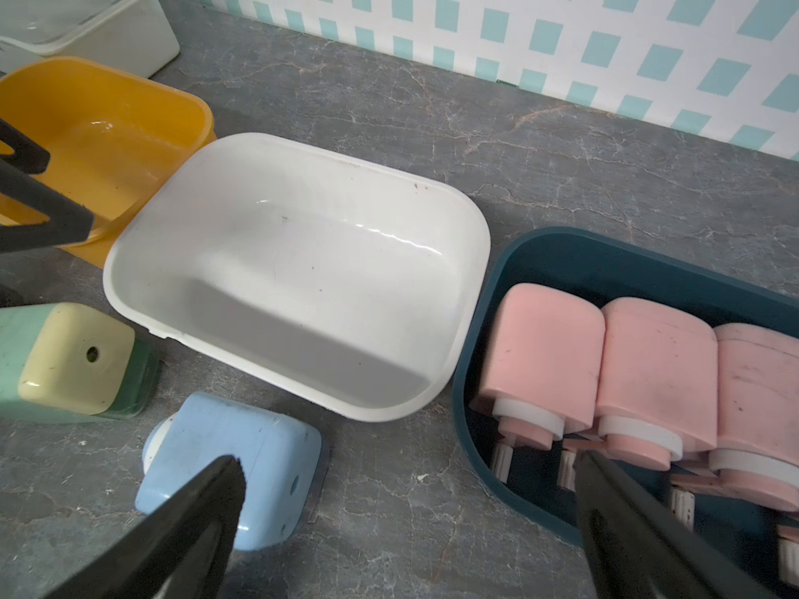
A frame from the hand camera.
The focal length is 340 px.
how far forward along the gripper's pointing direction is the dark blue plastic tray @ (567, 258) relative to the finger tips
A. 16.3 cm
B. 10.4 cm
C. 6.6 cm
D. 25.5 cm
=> A. 16.3 cm
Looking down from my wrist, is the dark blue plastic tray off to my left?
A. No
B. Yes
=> A. No
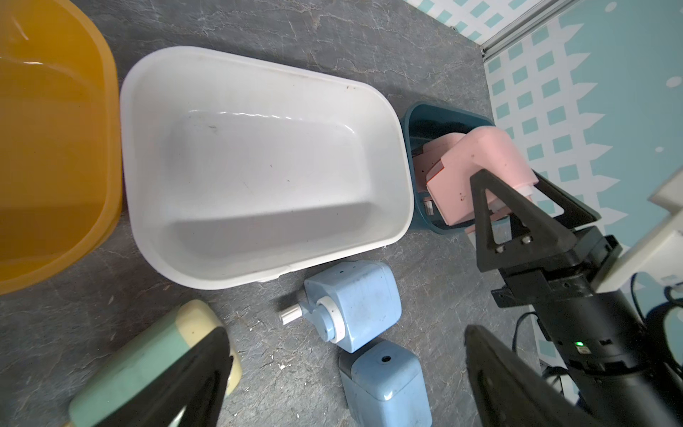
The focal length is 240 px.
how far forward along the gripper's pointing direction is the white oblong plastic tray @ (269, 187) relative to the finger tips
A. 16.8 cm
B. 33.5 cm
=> A. 16.8 cm
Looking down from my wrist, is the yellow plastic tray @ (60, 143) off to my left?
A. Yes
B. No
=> A. Yes
